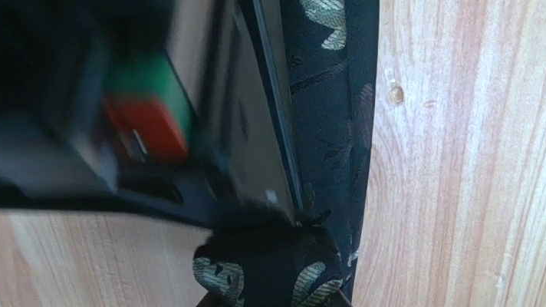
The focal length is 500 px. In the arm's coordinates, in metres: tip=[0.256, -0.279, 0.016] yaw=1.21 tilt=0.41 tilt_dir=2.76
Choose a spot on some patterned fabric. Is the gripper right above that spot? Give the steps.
Patterned fabric: pixel (271, 279)
Spot straight below the gripper: (276, 283)
Error right in the picture: about -0.001 m
Error up in the picture: about 0.020 m
Picture right, in the arm's axes = (cos(yaw), sin(yaw)) = (cos(1.21), sin(1.21)) = (0.353, 0.936)
Picture up, in the arm's axes = (-sin(yaw), cos(yaw)) = (-0.936, 0.353)
Move = error right * picture right + error up * picture up = -0.001 * (0.353, 0.936) + 0.020 * (-0.936, 0.353) = (-0.019, 0.006) m
Goal = tip + move = (0.256, -0.279) + (-0.019, 0.006) = (0.237, -0.273) m
Distance to move = sqrt((-0.019)^2 + 0.006^2) = 0.01992 m
Lined up (within 0.02 m)? 0.01992 < 0.02, so yes
